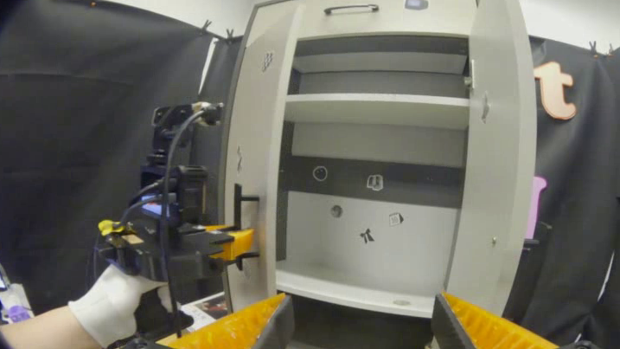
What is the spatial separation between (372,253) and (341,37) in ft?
0.799

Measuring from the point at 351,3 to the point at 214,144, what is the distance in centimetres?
30.7

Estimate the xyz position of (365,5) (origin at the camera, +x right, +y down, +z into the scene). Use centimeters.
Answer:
(3.4, -14.8, 17.4)

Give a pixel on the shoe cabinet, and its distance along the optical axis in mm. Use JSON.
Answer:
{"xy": [379, 13], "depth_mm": 172}

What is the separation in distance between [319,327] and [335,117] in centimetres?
24.7

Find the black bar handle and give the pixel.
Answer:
(237, 205)

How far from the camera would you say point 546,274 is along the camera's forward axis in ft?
0.835

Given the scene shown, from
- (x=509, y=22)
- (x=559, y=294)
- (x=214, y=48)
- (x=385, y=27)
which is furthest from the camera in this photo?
(x=214, y=48)

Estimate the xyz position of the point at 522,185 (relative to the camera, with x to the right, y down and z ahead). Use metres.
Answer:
(0.059, 0.003, 0.061)

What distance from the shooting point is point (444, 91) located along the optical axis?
0.242 m

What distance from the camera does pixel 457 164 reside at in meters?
0.248

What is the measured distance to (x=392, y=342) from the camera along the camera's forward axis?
0.223m

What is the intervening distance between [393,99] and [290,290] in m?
0.194

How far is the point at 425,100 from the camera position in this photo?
162mm

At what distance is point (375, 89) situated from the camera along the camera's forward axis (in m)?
0.275

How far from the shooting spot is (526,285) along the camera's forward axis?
0.267 meters

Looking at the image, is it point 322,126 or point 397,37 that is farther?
point 322,126

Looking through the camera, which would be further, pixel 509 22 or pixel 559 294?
pixel 559 294

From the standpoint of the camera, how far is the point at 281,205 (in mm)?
318
